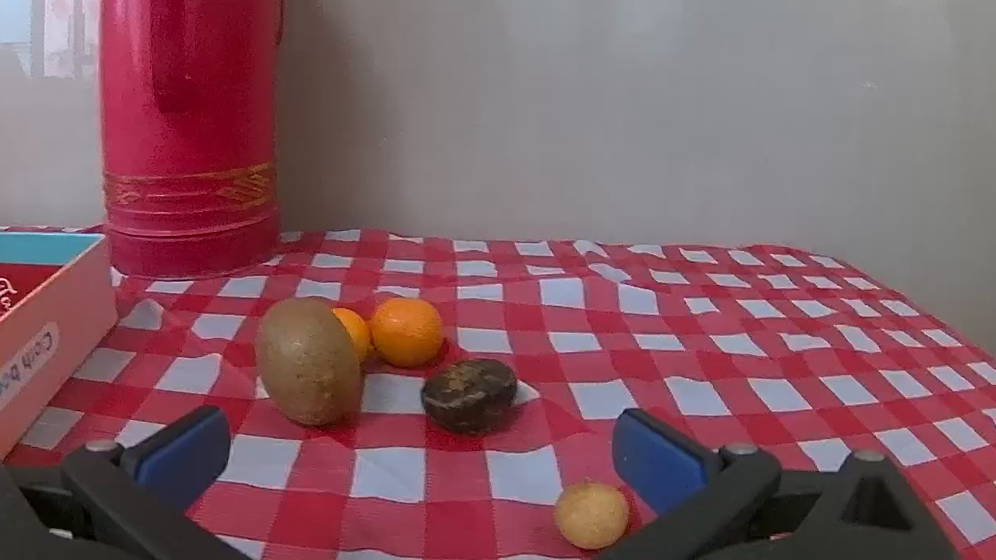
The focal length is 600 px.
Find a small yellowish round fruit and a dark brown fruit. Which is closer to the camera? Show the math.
Small yellowish round fruit: pixel (592, 514), depth: about 18.6 cm
Dark brown fruit: pixel (468, 395), depth: about 25.1 cm
Depths: 18.6 < 25.1
Answer: small yellowish round fruit
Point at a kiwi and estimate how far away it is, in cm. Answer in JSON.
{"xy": [311, 363], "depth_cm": 24.2}
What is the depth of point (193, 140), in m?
0.392
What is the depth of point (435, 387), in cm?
26.4
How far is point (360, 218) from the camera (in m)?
0.560
